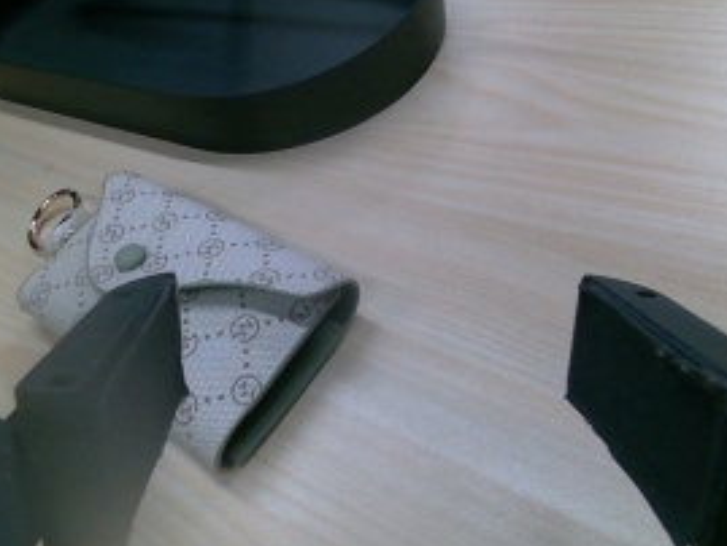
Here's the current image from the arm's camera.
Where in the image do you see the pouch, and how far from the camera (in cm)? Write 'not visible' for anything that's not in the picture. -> x=225, y=301, 16.9 cm
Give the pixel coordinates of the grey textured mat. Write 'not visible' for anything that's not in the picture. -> not visible
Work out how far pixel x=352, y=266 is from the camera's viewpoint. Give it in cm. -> 19.8 cm
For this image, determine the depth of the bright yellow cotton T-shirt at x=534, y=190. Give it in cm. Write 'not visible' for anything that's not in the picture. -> not visible
